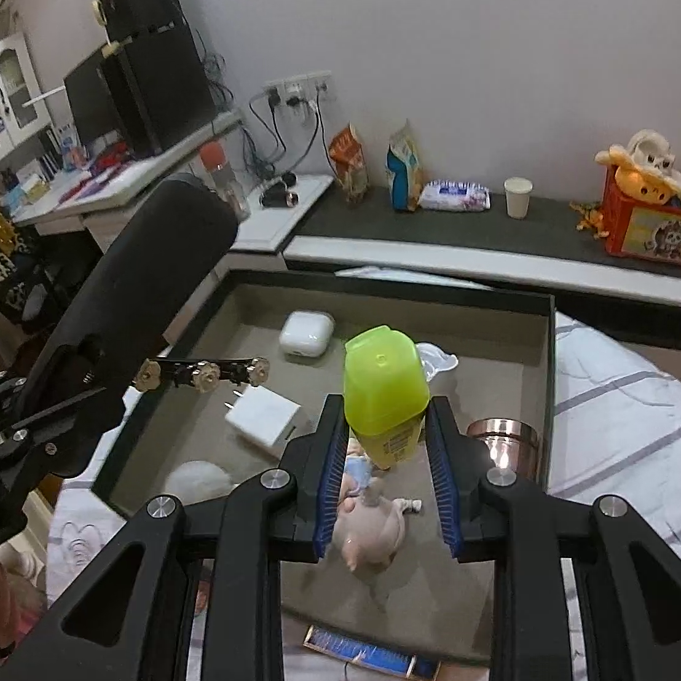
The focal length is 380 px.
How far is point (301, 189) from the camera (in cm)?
115.1
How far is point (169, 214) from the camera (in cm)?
13.8
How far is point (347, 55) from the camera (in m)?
0.883
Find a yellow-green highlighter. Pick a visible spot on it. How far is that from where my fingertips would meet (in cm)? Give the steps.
Where the fingertips would meet: at (387, 418), depth: about 12.9 cm
Yellow-green highlighter: at (385, 391), depth: about 10.4 cm
Ahead = object depth - fingertip depth = 10.4 - 12.9 = -2.5 cm
Right of the fingertips: about -0.1 cm
Down from the fingertips: about -1.5 cm
Total distance = sqrt(ahead^2 + right^2 + down^2) = sqrt((-2.5)^2 + (-0.1)^2 + (-1.5)^2) = 2.9 cm
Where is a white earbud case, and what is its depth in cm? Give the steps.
Pixel: (304, 332)
Edge pixels: (302, 356), (310, 311)
Size in the image = sqrt((310 - 302)^2 + (356 - 311)^2) = 46 px
Actual size: about 3.9 cm
Distance = focal length * actual size / size in the image = 380 * 3.9 / 46 = 32.2 cm
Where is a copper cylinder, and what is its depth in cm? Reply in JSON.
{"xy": [504, 445], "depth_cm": 19.5}
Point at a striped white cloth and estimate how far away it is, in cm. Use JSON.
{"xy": [626, 402], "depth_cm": 23.7}
